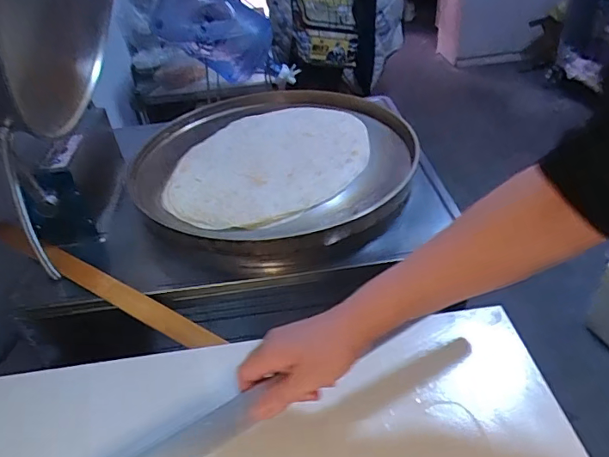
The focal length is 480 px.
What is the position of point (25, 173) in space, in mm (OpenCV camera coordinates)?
(-455, -89, 781)

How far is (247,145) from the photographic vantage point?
3.483 ft

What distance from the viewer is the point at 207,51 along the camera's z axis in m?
1.663

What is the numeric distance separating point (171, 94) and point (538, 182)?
1745 mm

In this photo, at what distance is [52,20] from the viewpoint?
114.1 cm

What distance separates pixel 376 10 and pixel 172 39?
4.285 feet

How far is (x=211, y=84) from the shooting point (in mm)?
1920

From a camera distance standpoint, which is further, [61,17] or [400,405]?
[61,17]

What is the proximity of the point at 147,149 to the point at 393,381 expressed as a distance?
2.594 ft

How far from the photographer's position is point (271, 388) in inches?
16.61

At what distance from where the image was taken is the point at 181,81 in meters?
1.869

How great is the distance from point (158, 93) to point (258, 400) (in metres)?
1.691

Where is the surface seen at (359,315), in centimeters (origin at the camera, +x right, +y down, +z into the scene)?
(4.8, 7.5, 41.2)

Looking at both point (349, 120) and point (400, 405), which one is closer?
point (400, 405)

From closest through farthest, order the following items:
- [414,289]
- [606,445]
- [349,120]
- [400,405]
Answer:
[414,289]
[400,405]
[349,120]
[606,445]

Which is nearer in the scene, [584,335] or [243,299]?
[243,299]

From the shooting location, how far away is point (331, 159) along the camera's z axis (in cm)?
98.6

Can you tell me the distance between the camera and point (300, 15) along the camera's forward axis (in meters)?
2.223

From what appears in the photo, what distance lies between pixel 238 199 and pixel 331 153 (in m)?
0.234

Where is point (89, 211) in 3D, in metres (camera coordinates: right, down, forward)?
(-0.398, -0.031, 0.889)

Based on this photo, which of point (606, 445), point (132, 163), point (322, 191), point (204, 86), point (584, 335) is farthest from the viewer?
point (204, 86)

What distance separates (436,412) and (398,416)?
38 mm

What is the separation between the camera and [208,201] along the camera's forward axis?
89.2cm
